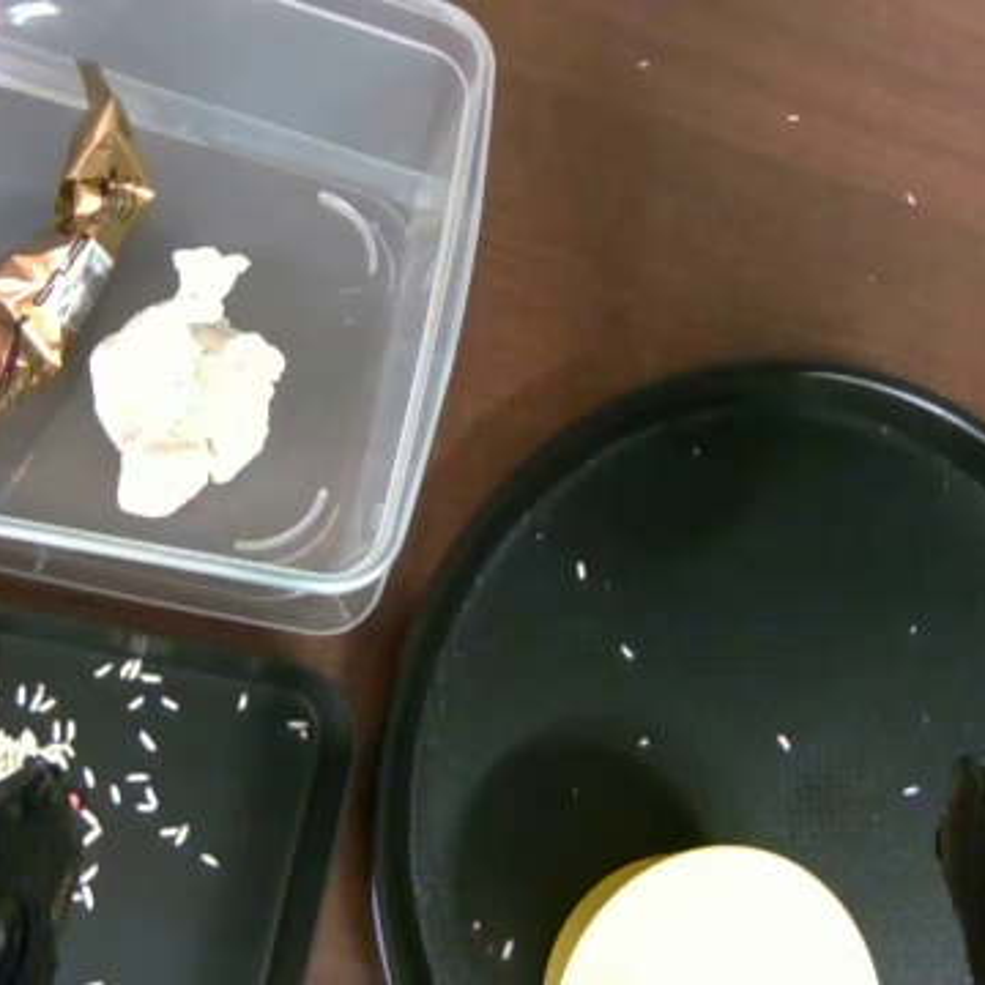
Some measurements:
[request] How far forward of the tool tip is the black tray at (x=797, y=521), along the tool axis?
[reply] 271 mm
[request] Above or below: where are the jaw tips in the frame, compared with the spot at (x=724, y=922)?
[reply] above
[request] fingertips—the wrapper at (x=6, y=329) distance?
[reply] 274 mm
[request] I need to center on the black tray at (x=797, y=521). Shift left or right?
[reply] right
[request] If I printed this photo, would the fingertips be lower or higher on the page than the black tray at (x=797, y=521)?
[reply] lower
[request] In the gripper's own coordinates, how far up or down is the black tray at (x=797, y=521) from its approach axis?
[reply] 108 mm down
